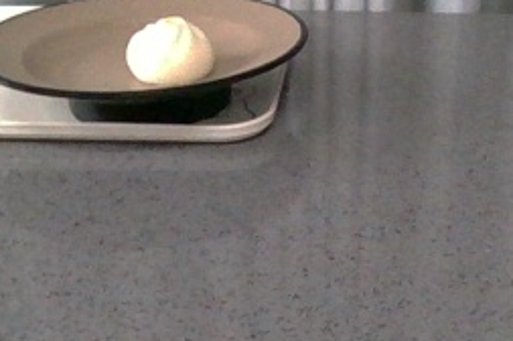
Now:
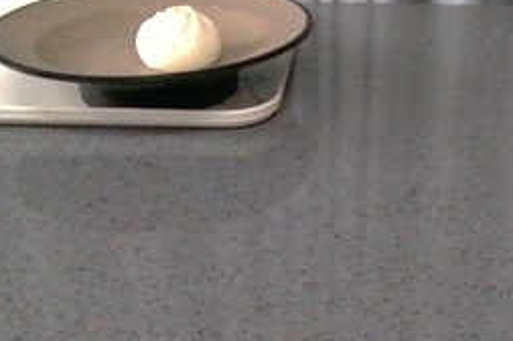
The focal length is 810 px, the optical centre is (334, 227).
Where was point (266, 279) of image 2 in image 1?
[259, 303]
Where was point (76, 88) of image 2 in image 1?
[64, 102]
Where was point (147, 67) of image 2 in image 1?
[137, 81]
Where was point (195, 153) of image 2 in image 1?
[187, 169]
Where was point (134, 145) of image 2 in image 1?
[124, 160]
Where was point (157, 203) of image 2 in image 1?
[147, 223]
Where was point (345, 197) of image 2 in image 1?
[340, 216]
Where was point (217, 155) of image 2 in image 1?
[209, 171]
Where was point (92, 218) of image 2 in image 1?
[80, 238]
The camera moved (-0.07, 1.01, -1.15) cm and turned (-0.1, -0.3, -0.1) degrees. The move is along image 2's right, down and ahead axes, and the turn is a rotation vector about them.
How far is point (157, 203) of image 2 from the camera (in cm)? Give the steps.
In image 1: (147, 223)
Lens distortion: small
Without the rotation = (147, 223) rotated by (0.1, 0.3, 0.1) degrees = (151, 221)
Disparity in y = 221 − 203 = 18 px
Pixels from centre = 221 − 227 = -6 px
Depth = (focal length × move down − pixels from centre × move ahead) ÷ disparity = (810 × 1.01 − (-6) × (-1.15)) ÷ 18 = (818.1 − 6.9) ÷ 18 = 811.2 ÷ 18 = 45.1 cm
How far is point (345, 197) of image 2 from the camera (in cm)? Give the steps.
In image 1: (340, 216)
Lens distortion: small
Without the rotation = (340, 216) rotated by (0.1, 0.3, 0.1) degrees = (344, 215)
Disparity in y = 215 − 197 = 18 px
Pixels from centre = 215 − 227 = -12 px
Depth = (focal length × move down − pixels from centre × move ahead) ÷ disparity = (810 × 1.01 − (-12) × (-1.15)) ÷ 18 = (818.1 − 13.8) ÷ 18 = 804.3 ÷ 18 = 44.7 cm
